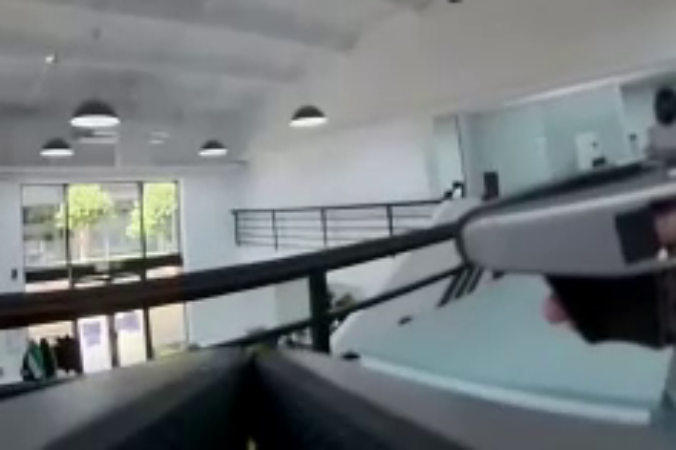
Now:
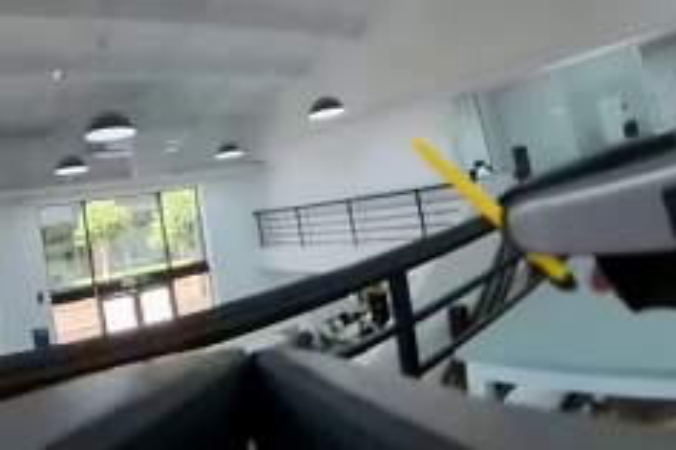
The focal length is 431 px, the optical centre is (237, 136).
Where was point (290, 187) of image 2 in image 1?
[270, 190]
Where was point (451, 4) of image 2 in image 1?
[438, 27]
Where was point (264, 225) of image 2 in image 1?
[241, 224]
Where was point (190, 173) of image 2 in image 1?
[172, 166]
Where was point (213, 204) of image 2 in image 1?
[193, 200]
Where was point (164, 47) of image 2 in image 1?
[157, 42]
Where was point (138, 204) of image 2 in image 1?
[121, 192]
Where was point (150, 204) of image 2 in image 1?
[132, 193]
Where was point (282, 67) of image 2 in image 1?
[270, 72]
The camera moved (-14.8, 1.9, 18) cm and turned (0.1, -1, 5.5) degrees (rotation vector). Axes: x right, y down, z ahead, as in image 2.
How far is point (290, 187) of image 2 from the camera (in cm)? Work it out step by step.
In image 1: (270, 190)
Lens distortion: small
Corrected for the turn = (270, 190) rotated by (-0.1, 1, -5.5) degrees = (283, 187)
Disparity in x = 283 - 290 = -7 px, too small to triangulate
Depth by eye ≈ 730.9 cm
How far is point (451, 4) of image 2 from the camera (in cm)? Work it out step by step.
In image 1: (438, 27)
Lens distortion: too large to triangulate
Depth by eye ≈ 534.4 cm
